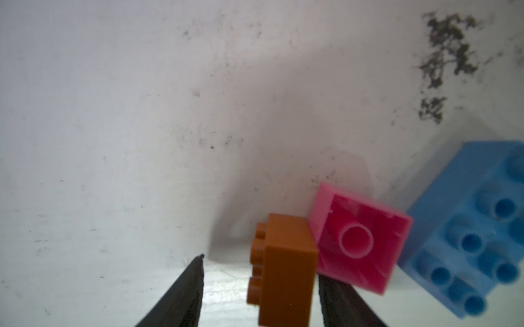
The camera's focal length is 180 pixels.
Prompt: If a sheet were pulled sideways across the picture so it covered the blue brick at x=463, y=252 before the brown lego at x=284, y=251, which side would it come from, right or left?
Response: right

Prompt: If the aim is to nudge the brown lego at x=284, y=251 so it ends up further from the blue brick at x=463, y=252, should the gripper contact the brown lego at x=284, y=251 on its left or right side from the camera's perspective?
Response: right

